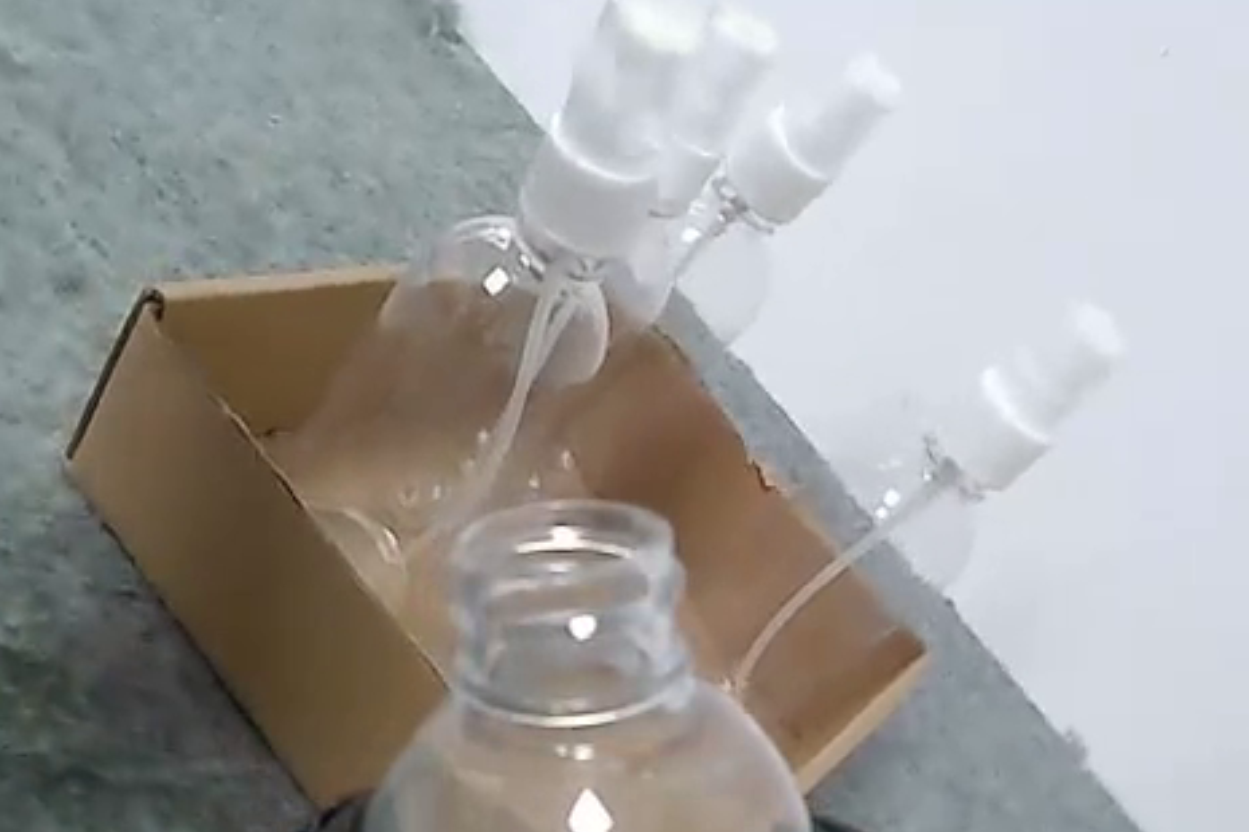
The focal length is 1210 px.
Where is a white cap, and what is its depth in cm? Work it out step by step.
Position in the image: (791, 157)
Edges: (746, 200), (881, 65)
Apparent size = sqrt((881 - 746)**2 + (200 - 65)**2) = 191 px
Real size ~ 4.2 cm
Depth = focal length * real size / apparent size = 1210 * 4.2 / 191 = 26.6 cm
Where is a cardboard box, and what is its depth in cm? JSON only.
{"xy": [194, 476], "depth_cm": 23.3}
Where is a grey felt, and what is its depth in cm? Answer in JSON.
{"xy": [14, 130], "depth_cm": 31.4}
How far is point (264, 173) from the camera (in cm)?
37.0
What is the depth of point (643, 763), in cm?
11.2
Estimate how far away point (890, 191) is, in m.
0.448
